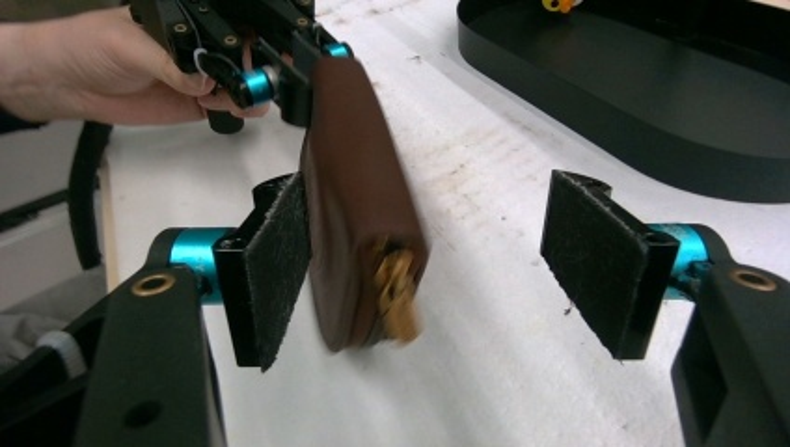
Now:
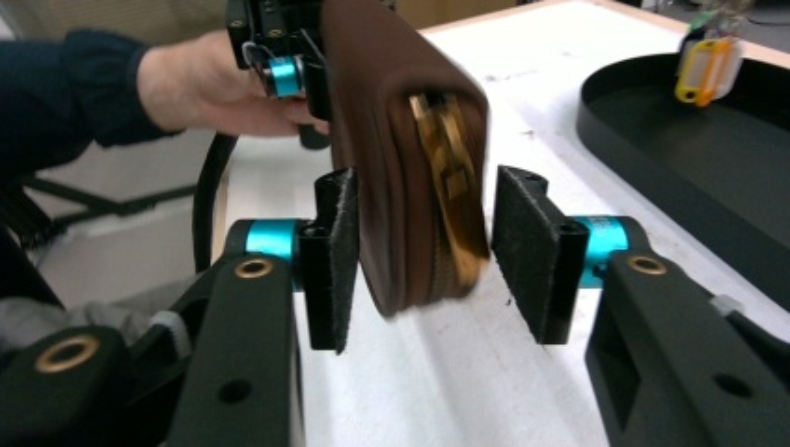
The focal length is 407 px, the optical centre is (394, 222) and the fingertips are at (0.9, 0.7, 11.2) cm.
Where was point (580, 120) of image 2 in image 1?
[461, 39]
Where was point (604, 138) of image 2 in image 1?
[485, 53]
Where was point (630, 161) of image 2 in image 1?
[511, 70]
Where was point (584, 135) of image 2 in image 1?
[466, 52]
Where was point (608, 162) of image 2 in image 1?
[489, 74]
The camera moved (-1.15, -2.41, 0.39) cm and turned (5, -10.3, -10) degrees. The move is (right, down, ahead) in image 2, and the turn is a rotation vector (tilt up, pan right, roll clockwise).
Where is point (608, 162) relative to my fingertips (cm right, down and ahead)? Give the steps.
In image 1: (489, 74)
Lens distortion: small
Corrected for the turn = (489, 74) rotated by (-5, 10.3, 10) degrees = (589, 130)
Parallax in y = 130 - 162 = -32 px
Pixels from centre = 130 - 222 = -92 px
Depth = (focal length * move down - pixels from centre * move ahead) / parallax = (407 * (-2.41) - (-92) * 0.39) / (-32) = (-980.87 - (-35.88)) / (-32) = -944.99 / (-32) = 29.5 cm
Right of the camera = (x - centre x) * depth / focal length = (608 - 394) * 29.5 / 407 = 15.5 cm
Down from the camera = (y - centre y) * depth / focal length = (162 - 222) * 29.5 / 407 = -4.3 cm
Offset = (right, down, depth) - fingertips = (15.5, -4.3, 29.5) - (0.9, 0.7, 11.2) = (14.6, -5.0, 18.3) cm
Would the fingertips close on that exact spot? no
